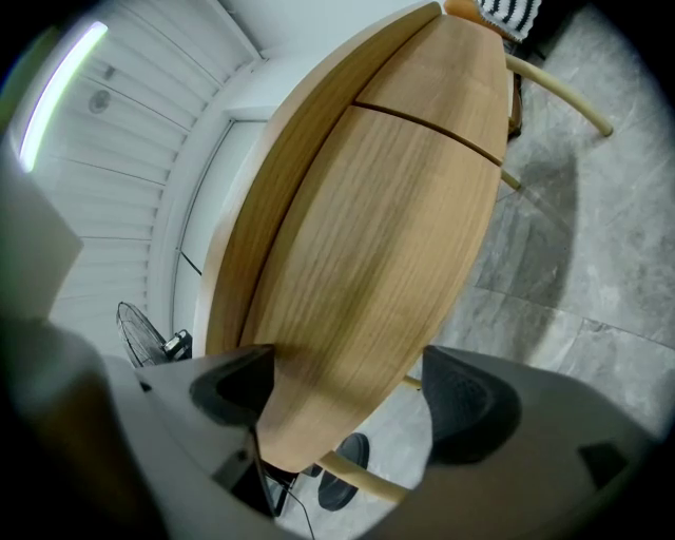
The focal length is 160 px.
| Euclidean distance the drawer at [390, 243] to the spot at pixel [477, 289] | 58.0 centimetres |
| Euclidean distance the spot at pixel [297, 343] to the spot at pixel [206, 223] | 201.5 centimetres |
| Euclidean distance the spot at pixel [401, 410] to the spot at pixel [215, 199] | 219.6 centimetres |
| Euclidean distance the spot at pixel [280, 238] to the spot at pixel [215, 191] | 200.7 centimetres |
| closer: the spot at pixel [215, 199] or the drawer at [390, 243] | the drawer at [390, 243] |
